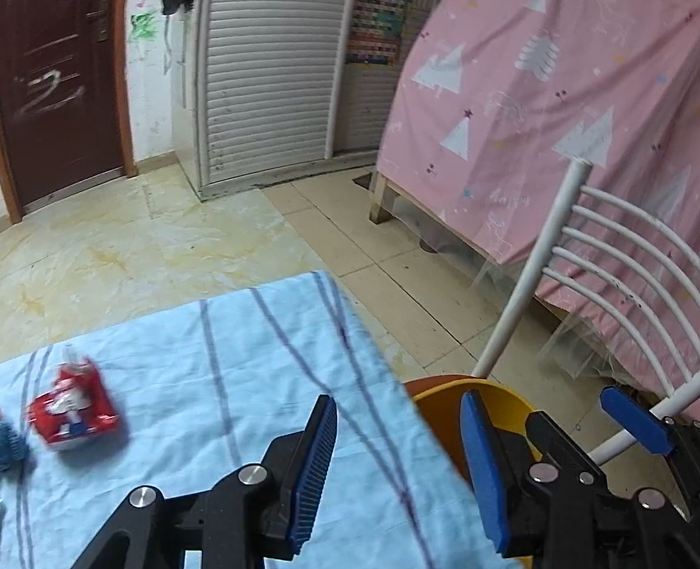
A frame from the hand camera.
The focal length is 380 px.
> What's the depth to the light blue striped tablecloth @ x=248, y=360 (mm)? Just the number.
247
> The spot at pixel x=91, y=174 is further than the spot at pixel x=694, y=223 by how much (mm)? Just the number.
1082
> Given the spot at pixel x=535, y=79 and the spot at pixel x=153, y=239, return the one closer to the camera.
spot at pixel x=535, y=79
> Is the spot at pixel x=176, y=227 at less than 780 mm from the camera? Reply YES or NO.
NO
